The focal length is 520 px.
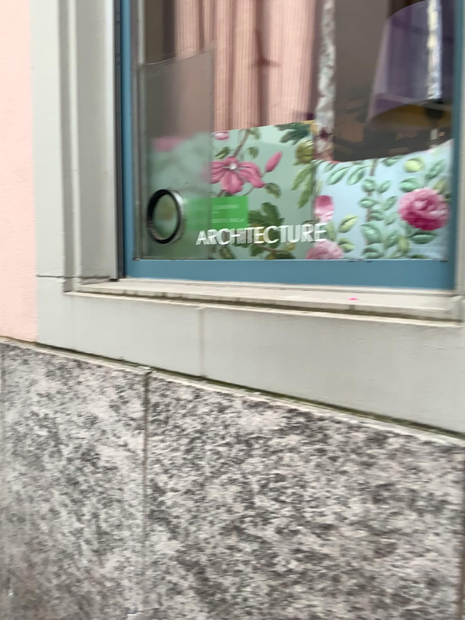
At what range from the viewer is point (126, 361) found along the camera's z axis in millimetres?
1098

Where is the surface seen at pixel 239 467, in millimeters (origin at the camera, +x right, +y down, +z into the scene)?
(14, 281, 881)

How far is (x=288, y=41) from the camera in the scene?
131 cm

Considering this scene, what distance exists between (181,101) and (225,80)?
0.14 m

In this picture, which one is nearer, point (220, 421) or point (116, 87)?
point (220, 421)

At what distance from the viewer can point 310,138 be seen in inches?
46.9

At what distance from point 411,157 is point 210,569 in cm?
82

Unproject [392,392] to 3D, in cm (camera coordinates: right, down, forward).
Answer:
(22, 12, 71)

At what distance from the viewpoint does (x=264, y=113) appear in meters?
1.46

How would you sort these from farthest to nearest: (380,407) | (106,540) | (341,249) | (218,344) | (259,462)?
(106,540) > (341,249) > (218,344) > (259,462) > (380,407)

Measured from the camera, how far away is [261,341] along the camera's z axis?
0.86 meters

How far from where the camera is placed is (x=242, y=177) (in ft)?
4.21

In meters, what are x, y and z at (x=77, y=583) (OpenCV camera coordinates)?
(-0.36, 0.66, 1.21)

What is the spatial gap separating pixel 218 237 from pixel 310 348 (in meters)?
0.51

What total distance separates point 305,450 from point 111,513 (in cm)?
55

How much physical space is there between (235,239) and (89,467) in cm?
61

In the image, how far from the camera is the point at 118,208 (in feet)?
4.37

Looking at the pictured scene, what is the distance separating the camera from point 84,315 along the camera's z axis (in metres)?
1.19

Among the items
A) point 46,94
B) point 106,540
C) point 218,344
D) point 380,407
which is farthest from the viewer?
point 46,94

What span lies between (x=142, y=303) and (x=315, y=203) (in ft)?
1.34

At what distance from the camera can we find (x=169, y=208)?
134 centimetres

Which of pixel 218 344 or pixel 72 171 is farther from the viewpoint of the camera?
pixel 72 171

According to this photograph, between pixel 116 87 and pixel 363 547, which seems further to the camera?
pixel 116 87
